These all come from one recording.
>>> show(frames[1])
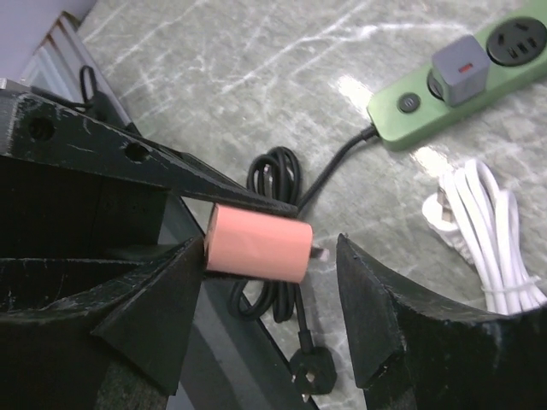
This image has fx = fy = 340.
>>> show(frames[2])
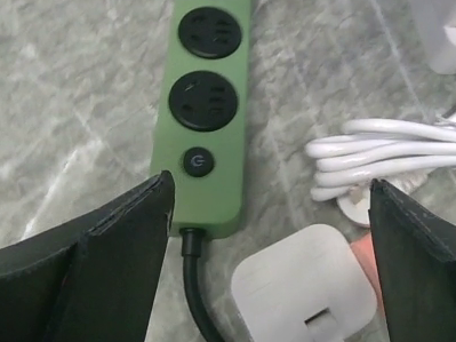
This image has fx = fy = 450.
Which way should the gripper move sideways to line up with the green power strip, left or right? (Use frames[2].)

left

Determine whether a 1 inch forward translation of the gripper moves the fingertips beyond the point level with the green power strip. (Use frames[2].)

no

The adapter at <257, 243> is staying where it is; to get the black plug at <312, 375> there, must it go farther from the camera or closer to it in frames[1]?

closer

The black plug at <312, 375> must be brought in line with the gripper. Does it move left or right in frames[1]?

left

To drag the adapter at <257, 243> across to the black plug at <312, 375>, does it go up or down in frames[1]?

down

